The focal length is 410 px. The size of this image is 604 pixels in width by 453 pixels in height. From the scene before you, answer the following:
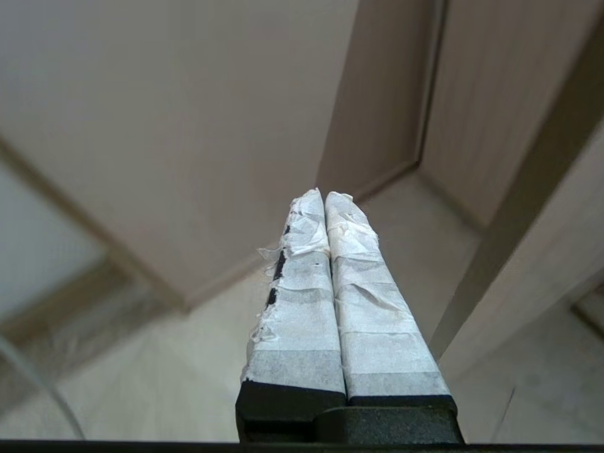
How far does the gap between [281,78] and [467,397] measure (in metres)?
0.690

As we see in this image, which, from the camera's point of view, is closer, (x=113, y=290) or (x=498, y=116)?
(x=498, y=116)

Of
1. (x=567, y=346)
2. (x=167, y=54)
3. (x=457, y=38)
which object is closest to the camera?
(x=167, y=54)

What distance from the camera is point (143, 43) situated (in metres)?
0.469

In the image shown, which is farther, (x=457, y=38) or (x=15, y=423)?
(x=15, y=423)

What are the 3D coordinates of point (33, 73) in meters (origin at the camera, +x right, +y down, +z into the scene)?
(-0.291, -0.166, 0.429)

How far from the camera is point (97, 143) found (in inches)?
21.00

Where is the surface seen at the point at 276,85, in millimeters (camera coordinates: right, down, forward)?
(-39, -216, 625)

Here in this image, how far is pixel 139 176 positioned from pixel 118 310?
51.7 cm

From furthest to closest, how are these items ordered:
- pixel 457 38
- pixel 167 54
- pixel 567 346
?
pixel 567 346
pixel 457 38
pixel 167 54

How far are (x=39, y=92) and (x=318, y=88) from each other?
1.321 ft

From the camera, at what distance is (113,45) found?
45.2cm

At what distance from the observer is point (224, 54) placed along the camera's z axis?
1.763 feet

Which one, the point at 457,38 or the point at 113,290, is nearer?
the point at 457,38

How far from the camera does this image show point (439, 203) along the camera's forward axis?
100.1 cm

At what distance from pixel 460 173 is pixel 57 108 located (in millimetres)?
736

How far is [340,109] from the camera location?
2.457ft

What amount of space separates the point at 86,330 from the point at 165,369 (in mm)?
245

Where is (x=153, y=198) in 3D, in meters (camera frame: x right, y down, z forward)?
(-0.243, -0.046, 0.659)

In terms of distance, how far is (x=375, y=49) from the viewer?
68.7 cm

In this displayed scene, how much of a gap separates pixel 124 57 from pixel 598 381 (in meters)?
0.973

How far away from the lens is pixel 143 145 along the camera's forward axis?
0.573 meters

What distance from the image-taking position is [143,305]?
986 millimetres
